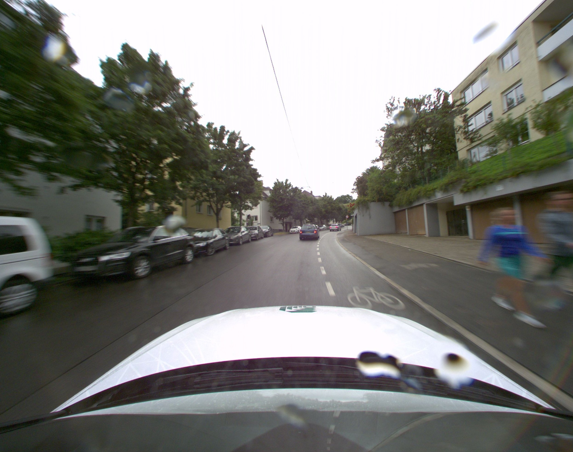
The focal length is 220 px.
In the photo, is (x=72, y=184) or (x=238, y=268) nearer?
(x=238, y=268)

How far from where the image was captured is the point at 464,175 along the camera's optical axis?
12.3 meters

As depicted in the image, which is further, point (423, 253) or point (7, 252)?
point (423, 253)

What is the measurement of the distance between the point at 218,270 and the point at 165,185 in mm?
6995

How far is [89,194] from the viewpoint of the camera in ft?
40.9

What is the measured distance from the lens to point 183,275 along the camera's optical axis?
695 centimetres

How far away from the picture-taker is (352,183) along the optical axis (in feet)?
96.9

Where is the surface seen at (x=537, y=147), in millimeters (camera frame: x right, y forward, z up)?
(12442, 10522, 3830)

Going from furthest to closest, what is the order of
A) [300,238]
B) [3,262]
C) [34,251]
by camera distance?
[300,238] > [34,251] > [3,262]

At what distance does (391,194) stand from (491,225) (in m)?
20.0

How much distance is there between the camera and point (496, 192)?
10.3m

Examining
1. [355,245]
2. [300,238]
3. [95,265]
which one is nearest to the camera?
[95,265]

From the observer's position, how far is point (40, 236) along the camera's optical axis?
191 inches

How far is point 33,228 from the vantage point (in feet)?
15.6

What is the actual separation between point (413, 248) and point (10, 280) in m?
12.8

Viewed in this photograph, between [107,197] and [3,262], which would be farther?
[107,197]

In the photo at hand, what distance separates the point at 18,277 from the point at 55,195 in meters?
8.69

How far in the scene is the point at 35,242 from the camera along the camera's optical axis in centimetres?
471

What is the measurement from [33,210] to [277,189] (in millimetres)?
34967

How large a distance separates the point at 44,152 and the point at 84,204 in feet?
21.1

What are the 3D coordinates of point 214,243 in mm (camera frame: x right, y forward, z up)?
(-4088, 12845, -967)

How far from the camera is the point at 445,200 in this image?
1593 cm

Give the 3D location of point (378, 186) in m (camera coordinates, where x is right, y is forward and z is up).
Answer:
(9.17, 21.87, 3.92)
